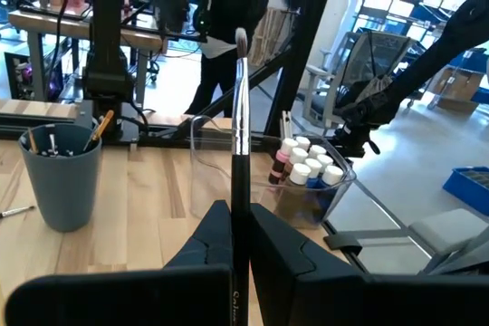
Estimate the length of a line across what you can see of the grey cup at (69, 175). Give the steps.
Physical span ≈ 13.5 cm
Opposite edges: (54, 124), (85, 225)
Apparent span = √((85 − 54)² + (225 − 124)²) = 106 px
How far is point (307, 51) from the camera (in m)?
0.575
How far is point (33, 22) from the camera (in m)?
1.462
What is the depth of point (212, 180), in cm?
41.1
